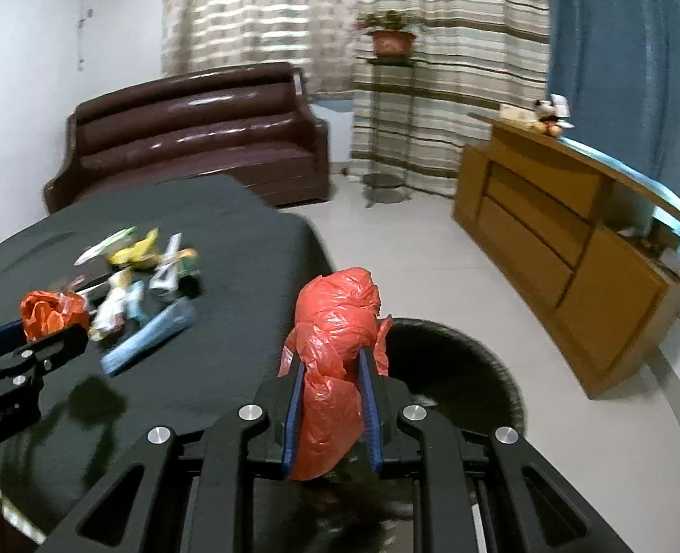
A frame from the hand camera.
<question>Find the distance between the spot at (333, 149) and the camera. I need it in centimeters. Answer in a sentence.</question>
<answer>From the lens, the spot at (333, 149) is about 222.4 cm away.</answer>
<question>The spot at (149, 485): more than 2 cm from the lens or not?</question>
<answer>yes</answer>
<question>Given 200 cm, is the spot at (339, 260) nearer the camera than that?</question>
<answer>yes</answer>
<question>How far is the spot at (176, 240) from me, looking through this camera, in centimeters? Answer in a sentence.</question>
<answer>The spot at (176, 240) is at a depth of 29.3 cm.</answer>
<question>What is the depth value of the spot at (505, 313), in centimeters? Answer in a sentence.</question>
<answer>Along the camera's viewing axis, the spot at (505, 313) is 105.5 cm out.</answer>
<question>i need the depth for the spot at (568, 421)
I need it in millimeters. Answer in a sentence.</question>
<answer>The camera sees the spot at (568, 421) at a depth of 645 mm.</answer>
